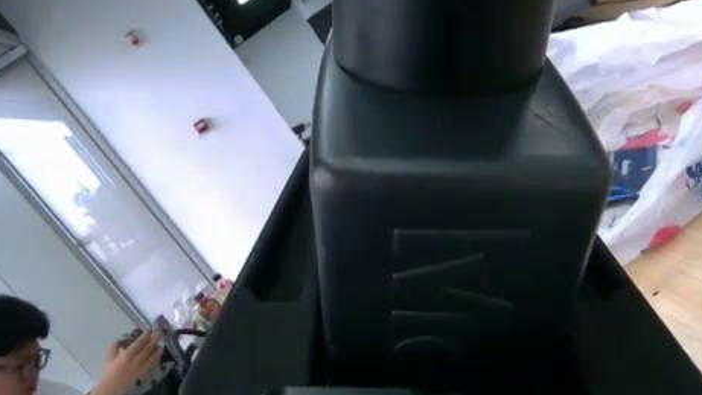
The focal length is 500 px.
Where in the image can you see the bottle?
(204, 308)

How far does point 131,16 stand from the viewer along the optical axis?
12.127 ft

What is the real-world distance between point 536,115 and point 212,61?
404.6 cm

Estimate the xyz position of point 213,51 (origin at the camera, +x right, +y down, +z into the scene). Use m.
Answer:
(-1.034, -1.111, 3.832)

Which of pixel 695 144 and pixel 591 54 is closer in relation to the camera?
pixel 695 144

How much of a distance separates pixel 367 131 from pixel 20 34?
4337mm

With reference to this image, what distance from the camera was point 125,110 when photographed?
3717 millimetres

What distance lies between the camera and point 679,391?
0.217 ft

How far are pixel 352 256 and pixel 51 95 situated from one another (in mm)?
4217

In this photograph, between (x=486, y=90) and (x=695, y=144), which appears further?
(x=695, y=144)

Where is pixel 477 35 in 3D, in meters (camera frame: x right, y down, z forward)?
(0.016, -0.021, 0.063)

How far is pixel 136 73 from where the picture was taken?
3.72m

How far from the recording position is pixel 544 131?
0.06m

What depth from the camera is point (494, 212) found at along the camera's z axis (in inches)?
2.35

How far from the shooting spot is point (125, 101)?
146.25 inches

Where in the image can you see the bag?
(687, 95)

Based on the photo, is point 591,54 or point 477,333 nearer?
point 477,333

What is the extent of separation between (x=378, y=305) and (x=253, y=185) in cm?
392.8

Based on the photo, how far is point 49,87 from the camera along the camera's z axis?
3649 millimetres
